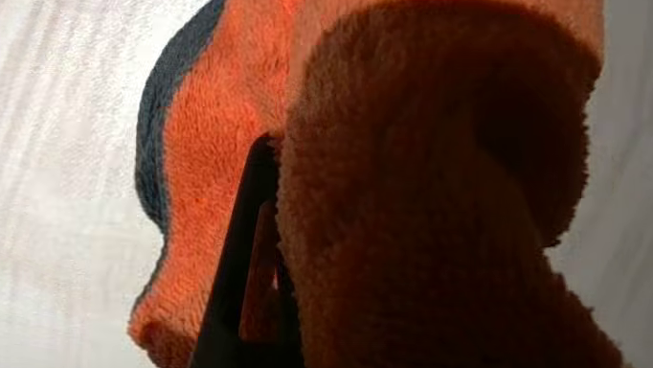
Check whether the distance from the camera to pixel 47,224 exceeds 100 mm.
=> yes
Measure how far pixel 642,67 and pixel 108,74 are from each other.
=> Best guess: 229 mm.
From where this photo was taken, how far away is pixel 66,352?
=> Maybe 273 mm.
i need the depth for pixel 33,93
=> The camera is 264 mm from pixel 33,93.
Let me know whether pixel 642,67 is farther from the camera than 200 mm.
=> yes
